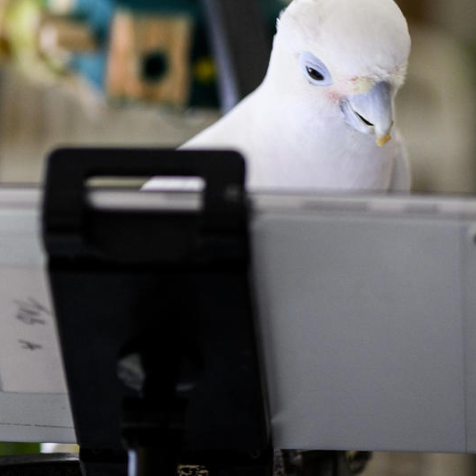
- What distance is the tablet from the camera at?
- 442 millimeters
